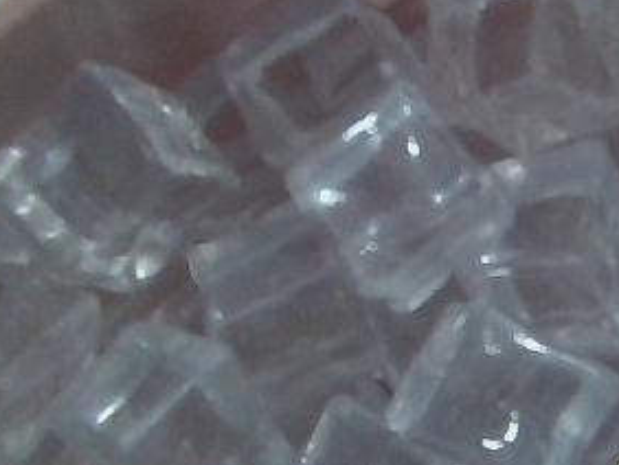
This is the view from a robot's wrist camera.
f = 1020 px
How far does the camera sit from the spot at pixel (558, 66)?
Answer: 141 millimetres.
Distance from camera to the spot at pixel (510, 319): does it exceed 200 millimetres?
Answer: Nope.
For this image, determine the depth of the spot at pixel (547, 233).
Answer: 141 millimetres.
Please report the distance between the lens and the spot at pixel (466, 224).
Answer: 140 millimetres.
